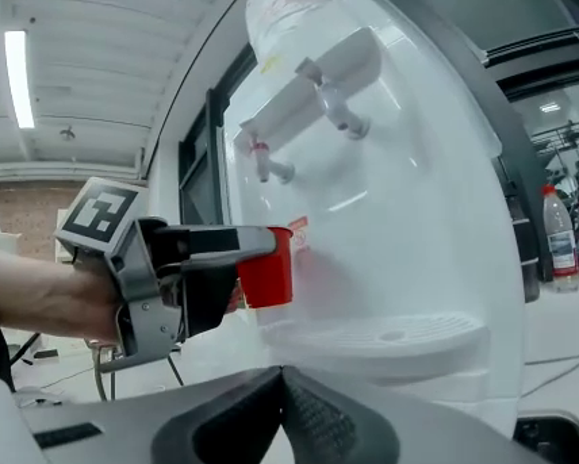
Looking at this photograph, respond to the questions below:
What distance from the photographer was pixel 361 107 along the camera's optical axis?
207 mm

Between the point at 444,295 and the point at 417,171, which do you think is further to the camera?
the point at 417,171

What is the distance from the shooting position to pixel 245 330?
0.632 meters

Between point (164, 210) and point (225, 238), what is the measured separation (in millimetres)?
2539

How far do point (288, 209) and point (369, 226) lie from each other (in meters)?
0.114

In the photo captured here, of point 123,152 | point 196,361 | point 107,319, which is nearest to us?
point 107,319

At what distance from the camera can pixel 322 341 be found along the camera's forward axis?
0.153 meters

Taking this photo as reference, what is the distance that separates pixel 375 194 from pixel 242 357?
61.9 centimetres

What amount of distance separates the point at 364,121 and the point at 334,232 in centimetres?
12.4

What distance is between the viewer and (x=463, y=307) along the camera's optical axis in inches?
4.85

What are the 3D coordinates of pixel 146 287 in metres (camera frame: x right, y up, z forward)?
(-0.104, -0.037, 0.126)

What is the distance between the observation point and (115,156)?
2.671 m

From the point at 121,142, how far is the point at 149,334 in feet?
12.286

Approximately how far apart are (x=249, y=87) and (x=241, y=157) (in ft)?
0.381

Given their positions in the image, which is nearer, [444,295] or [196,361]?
[444,295]

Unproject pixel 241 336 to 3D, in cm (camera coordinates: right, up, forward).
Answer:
(-16.0, -34.2, 60.7)

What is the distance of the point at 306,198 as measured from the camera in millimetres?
253

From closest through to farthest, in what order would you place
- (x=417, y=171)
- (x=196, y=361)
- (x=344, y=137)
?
(x=417, y=171) < (x=344, y=137) < (x=196, y=361)

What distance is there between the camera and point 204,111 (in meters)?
2.235

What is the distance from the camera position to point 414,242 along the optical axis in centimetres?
16.1

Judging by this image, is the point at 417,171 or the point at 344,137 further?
the point at 344,137

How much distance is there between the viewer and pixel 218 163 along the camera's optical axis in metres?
1.783

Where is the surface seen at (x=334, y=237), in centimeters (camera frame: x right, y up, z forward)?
(4.9, -0.5, 21.9)
